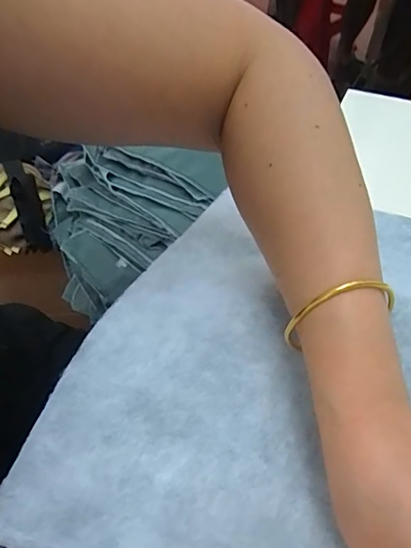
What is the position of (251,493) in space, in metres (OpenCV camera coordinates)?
(0.025, 0.119, 0.216)

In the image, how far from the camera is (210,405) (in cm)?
23.7

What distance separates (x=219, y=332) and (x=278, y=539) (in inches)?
4.58

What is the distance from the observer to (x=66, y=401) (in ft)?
0.756

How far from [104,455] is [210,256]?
160mm

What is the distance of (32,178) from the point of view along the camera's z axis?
2.202 feet

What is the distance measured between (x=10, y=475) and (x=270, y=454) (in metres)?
0.131

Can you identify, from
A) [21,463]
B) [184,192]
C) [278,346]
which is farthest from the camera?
[184,192]

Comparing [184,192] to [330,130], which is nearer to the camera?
[330,130]

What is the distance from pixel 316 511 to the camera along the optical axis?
0.698 ft

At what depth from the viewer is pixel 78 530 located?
19.2cm

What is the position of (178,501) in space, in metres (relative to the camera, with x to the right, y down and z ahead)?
(-0.014, 0.117, 0.209)

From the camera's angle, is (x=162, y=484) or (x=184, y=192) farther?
(x=184, y=192)

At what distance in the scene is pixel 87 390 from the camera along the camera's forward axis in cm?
23.4

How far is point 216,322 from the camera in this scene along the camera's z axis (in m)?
0.256

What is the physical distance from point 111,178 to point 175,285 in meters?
0.338

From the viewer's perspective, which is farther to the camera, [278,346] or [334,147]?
[278,346]

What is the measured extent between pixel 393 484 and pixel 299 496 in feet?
0.227

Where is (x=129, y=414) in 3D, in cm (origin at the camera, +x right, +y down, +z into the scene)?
(-4.1, 7.8, 23.0)

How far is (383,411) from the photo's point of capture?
17.9 cm

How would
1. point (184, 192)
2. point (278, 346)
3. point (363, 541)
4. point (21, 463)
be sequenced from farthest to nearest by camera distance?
1. point (184, 192)
2. point (278, 346)
3. point (21, 463)
4. point (363, 541)

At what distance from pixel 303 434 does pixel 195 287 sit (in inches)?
4.61

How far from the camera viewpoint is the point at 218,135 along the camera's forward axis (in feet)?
0.842
